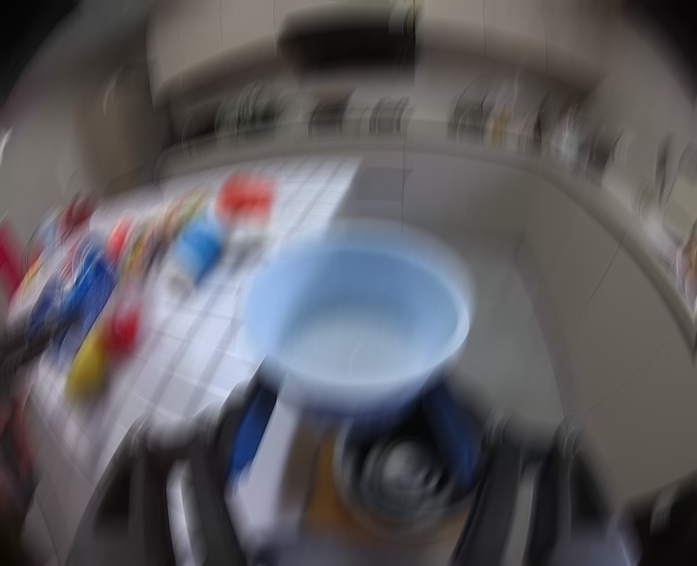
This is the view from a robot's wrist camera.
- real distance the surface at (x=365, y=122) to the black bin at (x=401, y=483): 178.2 centimetres
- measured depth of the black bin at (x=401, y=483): 47.3 centimetres
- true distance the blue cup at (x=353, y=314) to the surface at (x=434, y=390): 5.6 centimetres
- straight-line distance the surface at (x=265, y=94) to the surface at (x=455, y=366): 241.4 centimetres
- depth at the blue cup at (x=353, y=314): 13.5 centimetres
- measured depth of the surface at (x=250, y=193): 38.8 centimetres
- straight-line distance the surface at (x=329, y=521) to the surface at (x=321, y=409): 53.8 centimetres
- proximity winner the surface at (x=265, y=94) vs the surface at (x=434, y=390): The surface at (x=434, y=390)
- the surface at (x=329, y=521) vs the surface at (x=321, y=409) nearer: The surface at (x=321, y=409)
